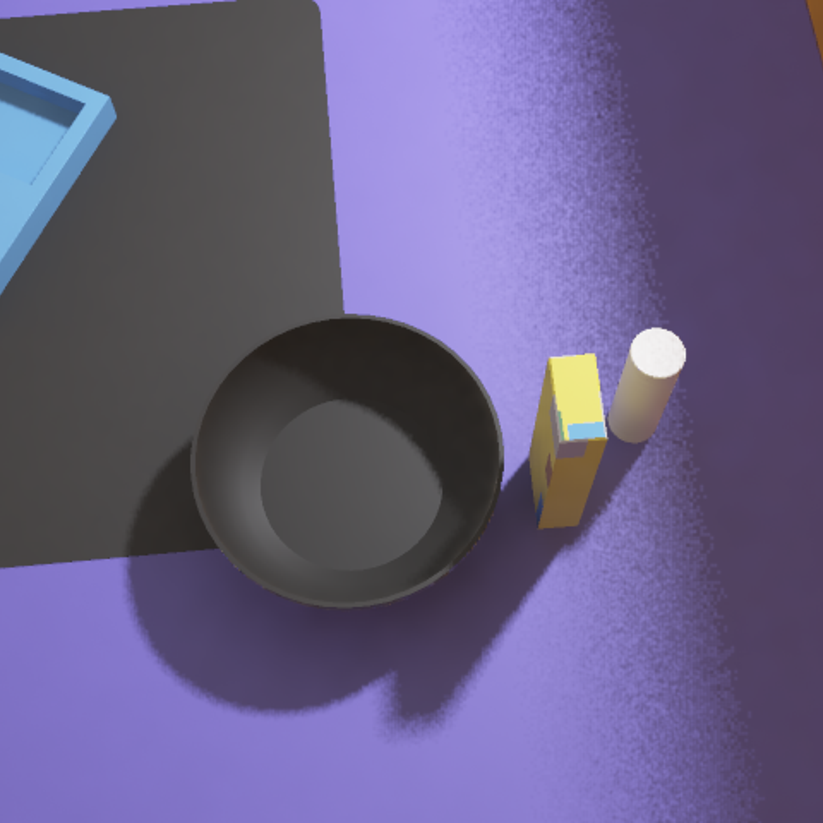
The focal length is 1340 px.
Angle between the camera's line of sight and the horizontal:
67°
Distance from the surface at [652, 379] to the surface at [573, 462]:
0.05 m
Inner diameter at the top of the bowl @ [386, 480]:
0.12 m
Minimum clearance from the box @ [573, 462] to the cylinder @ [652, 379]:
0.02 m
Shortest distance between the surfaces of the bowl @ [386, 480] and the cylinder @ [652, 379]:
0.05 m
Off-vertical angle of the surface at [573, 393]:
90°
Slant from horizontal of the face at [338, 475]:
0°
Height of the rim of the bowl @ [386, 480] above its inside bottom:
0.03 m
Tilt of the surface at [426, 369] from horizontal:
56°
